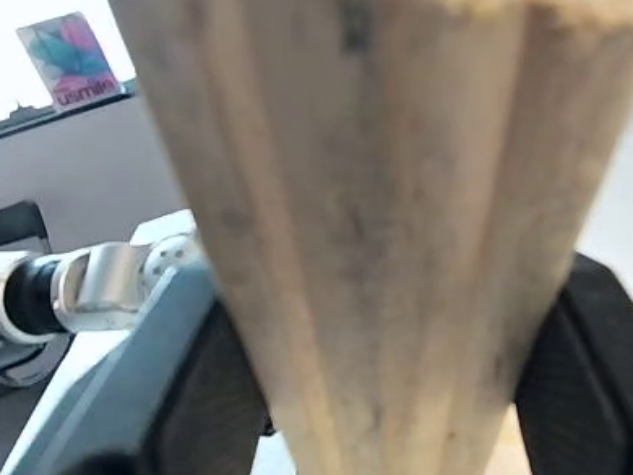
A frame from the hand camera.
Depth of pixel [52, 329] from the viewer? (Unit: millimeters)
About 376 mm
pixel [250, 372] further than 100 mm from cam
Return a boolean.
False
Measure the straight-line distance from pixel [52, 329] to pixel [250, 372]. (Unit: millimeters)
About 354 mm
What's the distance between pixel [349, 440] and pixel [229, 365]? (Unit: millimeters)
About 25 mm
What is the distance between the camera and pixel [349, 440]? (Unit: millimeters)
About 78 mm
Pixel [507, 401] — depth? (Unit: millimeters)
About 74 mm
